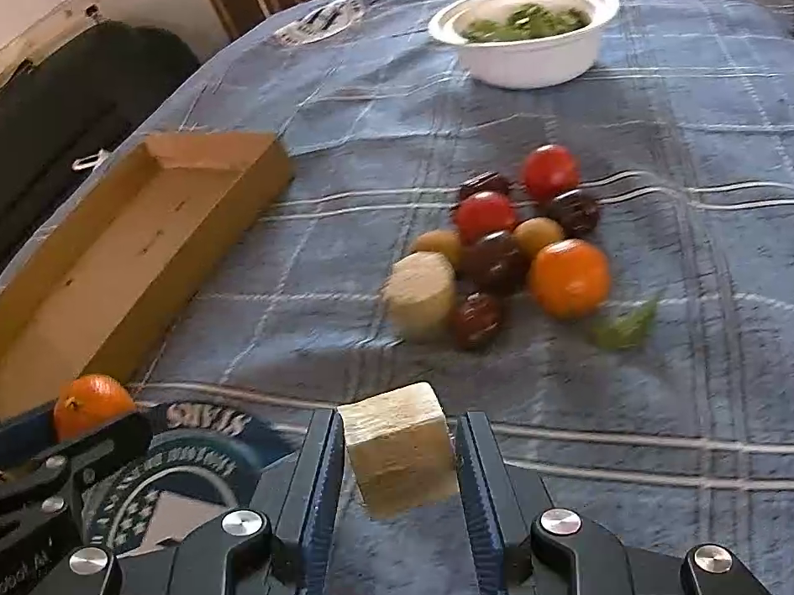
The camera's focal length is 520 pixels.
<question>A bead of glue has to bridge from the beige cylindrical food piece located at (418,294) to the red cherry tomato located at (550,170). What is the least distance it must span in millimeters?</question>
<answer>69 mm</answer>
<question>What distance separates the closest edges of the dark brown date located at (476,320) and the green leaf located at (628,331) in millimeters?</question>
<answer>40 mm</answer>
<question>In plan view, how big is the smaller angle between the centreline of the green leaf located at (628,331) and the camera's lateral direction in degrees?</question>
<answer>14°</answer>
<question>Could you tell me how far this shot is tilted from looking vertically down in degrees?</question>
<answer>44°</answer>
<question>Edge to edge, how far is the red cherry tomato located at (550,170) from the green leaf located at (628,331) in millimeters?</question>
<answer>77 mm</answer>
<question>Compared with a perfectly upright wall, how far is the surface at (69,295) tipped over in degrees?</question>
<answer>89°</answer>
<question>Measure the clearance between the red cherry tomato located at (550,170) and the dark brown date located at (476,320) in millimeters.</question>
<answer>70 mm</answer>
